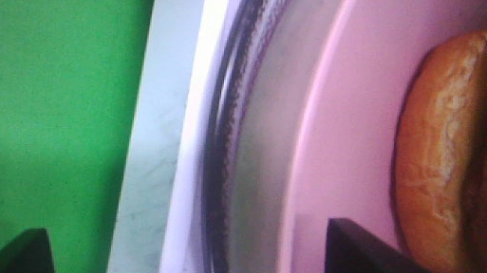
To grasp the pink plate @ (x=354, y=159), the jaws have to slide right.
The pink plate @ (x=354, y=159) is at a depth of 0.17 metres.
